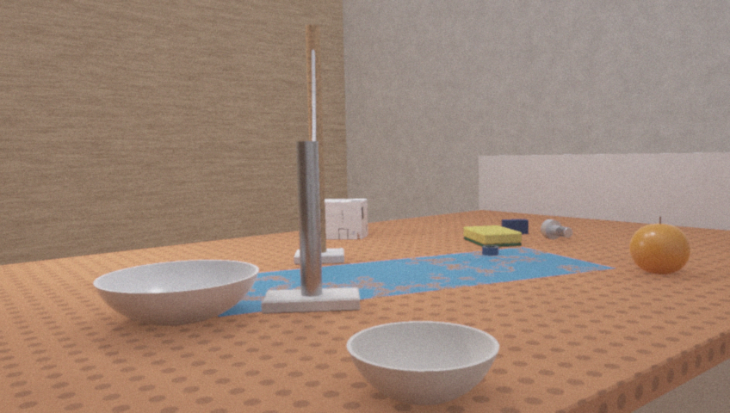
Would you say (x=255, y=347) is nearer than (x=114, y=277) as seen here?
Yes

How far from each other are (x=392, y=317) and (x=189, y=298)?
211 mm

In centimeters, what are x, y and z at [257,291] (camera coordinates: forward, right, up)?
(76.6, -14.1, -11.1)

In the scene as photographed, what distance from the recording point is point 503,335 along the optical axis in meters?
0.56

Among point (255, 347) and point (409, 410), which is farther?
point (255, 347)

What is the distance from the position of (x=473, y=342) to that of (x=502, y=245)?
0.63 meters

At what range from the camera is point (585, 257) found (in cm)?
94.6

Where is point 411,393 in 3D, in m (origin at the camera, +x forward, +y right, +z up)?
(0.390, 0.031, -0.125)

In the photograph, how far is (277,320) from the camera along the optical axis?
0.63 meters

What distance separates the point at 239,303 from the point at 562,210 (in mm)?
1057

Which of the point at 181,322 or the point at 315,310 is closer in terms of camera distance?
the point at 181,322

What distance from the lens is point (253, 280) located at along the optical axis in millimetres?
643

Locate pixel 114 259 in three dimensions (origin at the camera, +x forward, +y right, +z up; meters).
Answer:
(1.035, -0.445, -0.094)

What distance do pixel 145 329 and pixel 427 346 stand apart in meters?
0.31

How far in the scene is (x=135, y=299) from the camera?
57.0 cm

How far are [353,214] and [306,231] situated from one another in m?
0.54

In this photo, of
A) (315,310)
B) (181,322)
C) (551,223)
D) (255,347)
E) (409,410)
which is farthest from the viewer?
(551,223)

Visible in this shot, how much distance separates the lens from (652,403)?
1.36 metres

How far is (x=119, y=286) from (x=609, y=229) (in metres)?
1.01

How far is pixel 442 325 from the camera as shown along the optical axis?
48.0 cm

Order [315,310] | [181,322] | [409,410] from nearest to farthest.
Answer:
[409,410]
[181,322]
[315,310]

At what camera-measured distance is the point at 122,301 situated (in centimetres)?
57.6

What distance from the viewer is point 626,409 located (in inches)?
17.65
